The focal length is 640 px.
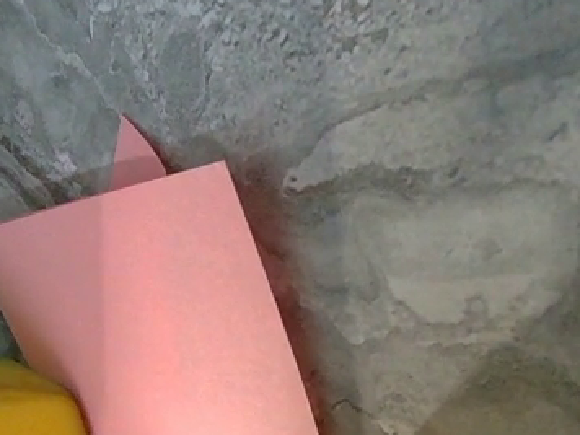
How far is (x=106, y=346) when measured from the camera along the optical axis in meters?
0.13

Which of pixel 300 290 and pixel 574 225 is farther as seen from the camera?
pixel 300 290

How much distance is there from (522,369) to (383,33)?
0.04 metres

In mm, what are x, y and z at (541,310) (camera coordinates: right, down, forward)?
(27, 10, 68)

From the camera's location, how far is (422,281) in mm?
77

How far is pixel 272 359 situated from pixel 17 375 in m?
0.09

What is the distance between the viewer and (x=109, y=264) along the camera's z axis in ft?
0.39

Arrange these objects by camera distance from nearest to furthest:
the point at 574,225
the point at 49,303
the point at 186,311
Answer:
the point at 574,225
the point at 186,311
the point at 49,303

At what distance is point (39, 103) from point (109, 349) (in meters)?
0.05

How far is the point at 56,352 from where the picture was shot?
0.14 meters

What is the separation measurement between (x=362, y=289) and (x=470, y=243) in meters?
0.02

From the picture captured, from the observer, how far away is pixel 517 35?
0.06 m

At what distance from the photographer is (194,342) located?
4.29 inches

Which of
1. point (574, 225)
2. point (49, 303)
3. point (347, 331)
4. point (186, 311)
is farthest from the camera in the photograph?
point (49, 303)

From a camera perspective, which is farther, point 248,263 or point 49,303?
point 49,303

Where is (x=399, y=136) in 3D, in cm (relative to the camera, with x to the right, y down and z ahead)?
(1.3, -0.9, 7.4)

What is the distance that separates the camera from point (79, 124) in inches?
4.63

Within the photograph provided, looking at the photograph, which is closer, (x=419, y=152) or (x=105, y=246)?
(x=419, y=152)

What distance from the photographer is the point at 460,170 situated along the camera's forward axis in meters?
0.07

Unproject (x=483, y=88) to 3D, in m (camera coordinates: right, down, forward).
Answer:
(0.020, -0.013, 0.067)

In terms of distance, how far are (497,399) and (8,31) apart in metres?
0.11

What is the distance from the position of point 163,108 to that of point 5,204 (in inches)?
2.54

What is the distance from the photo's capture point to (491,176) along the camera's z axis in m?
0.07
